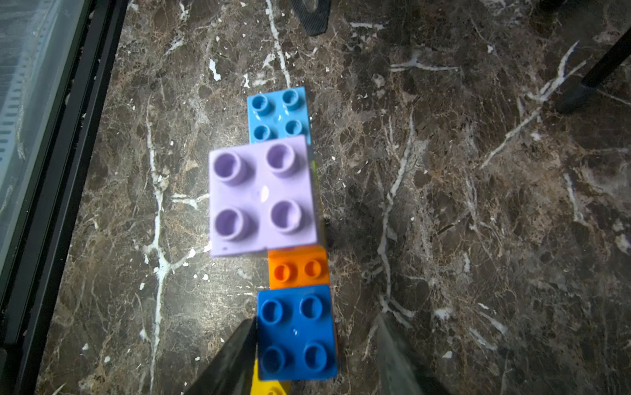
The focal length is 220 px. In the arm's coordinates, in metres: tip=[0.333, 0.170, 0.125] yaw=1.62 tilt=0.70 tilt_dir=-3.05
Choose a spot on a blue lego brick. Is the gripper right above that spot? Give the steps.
Blue lego brick: pixel (277, 110)
Spot straight below the gripper: (313, 329)
Offset right in the picture ≈ -0.017 m
Offset up in the picture ≈ 0.088 m
Picture right, in the arm's axes = (cos(yaw), sin(yaw)) = (cos(1.62), sin(1.62)) = (-0.049, 0.999)
Picture up, in the arm's axes = (-sin(yaw), cos(yaw)) = (-0.999, -0.049)
Move = offset right × picture right + offset up × picture up = -0.017 × (-0.049, 0.999) + 0.088 × (-0.999, -0.049) = (-0.087, -0.021) m
Target = tip + move = (0.333, 0.170) + (-0.087, -0.021) = (0.246, 0.149) m
Distance to move = √((-0.087)² + (-0.021)²) = 0.089 m
Lined up (within 0.02 m)? 0.089 ≥ 0.02, so no
